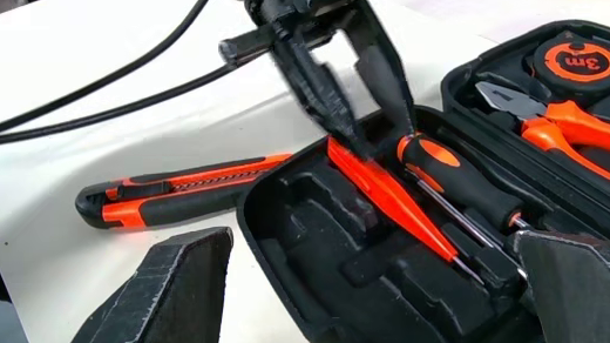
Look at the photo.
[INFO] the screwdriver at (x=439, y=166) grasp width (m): 0.022
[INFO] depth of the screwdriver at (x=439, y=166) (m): 0.250
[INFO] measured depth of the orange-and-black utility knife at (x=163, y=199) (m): 0.277
